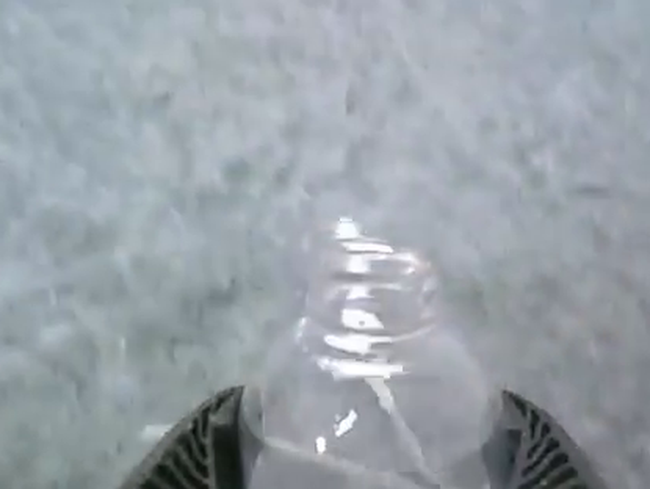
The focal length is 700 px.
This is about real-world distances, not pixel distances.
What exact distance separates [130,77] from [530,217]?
156mm

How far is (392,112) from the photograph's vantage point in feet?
0.91

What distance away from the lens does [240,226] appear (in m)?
0.25

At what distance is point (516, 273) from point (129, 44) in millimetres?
167

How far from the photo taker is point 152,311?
0.23 metres

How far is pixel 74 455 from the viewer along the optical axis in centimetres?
21.2

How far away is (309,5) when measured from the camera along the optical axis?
299mm

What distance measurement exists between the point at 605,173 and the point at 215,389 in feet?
0.57

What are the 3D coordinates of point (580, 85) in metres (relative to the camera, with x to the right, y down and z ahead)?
(0.109, -0.068, 0.298)

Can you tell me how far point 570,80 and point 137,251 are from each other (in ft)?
0.62

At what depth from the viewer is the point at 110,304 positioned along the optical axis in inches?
9.18

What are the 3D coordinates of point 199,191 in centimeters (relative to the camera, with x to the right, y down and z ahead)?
(-4.3, -1.8, 25.3)

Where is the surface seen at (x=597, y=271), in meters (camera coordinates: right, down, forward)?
(0.103, 0.010, 0.258)

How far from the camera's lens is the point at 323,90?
279 mm

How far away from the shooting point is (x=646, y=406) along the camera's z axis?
0.775ft

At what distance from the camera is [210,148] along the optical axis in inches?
10.29

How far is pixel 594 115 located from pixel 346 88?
10.5cm

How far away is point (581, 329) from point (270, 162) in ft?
0.42
